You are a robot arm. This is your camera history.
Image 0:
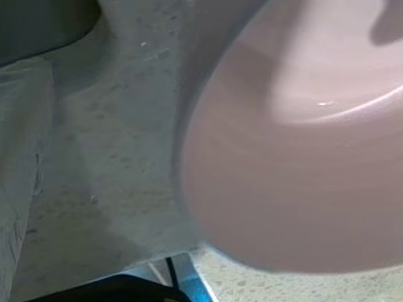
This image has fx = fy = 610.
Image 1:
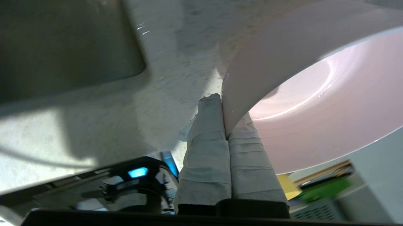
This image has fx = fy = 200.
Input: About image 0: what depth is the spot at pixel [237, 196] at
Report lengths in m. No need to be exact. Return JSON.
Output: {"estimate_m": 0.15}
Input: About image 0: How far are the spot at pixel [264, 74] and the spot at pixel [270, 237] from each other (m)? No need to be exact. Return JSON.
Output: {"estimate_m": 0.04}
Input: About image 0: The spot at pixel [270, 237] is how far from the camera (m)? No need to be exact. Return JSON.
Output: {"estimate_m": 0.15}
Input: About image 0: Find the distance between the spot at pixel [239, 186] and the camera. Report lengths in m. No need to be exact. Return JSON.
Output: {"estimate_m": 0.15}
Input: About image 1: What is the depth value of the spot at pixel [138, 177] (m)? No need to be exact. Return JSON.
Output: {"estimate_m": 0.37}
